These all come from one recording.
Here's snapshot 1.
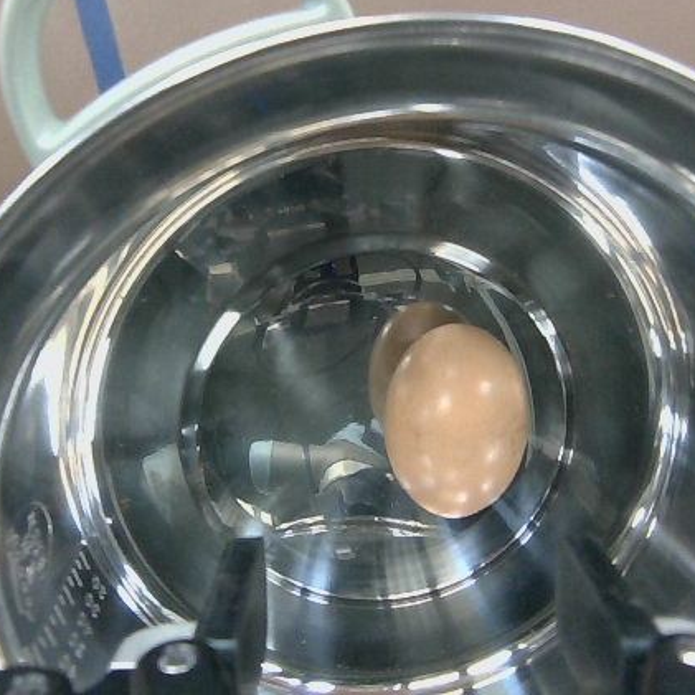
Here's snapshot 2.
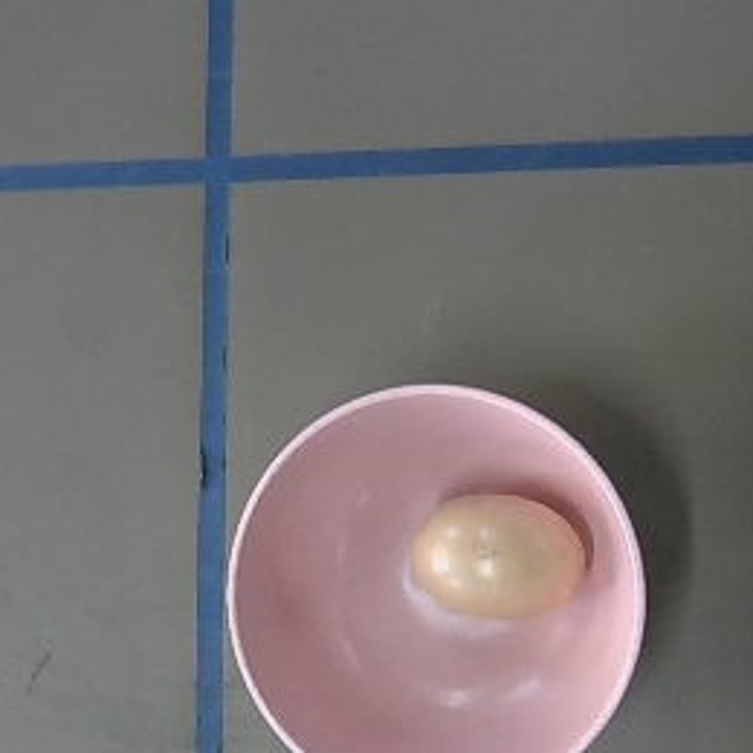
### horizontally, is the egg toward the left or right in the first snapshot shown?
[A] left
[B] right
B

